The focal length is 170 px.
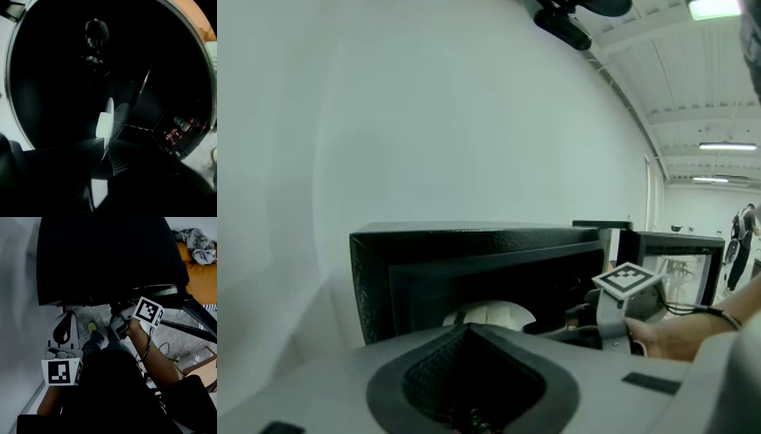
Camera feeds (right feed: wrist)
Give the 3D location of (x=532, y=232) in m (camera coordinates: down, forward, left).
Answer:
(0.014, 0.165, -0.042)

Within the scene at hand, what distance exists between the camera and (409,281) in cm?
10.1

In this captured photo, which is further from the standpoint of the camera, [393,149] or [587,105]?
[587,105]

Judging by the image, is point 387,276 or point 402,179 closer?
point 387,276

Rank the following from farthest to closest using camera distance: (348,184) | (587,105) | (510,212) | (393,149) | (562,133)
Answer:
1. (587,105)
2. (562,133)
3. (510,212)
4. (393,149)
5. (348,184)

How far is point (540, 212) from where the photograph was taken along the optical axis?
2.948ft

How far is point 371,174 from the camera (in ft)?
1.552

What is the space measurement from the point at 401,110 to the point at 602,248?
68.7 cm

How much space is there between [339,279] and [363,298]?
51.8 cm

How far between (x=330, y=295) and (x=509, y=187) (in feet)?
2.622

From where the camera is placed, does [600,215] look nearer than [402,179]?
No

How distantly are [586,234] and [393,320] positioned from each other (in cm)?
24.2

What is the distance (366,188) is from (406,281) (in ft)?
1.649

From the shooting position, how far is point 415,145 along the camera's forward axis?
549 mm

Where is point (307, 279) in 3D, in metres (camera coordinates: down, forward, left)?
(0.173, 0.342, 0.545)

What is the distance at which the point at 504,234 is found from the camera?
0.143 metres

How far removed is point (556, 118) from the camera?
985mm

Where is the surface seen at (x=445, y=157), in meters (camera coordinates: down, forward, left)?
(-0.216, 0.610, 0.155)

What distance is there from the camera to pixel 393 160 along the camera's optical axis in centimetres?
51.1

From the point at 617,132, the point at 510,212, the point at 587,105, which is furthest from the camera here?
the point at 617,132

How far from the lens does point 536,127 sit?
88.2cm

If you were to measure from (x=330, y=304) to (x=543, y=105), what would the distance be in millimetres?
1332

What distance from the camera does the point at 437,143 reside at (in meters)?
0.595
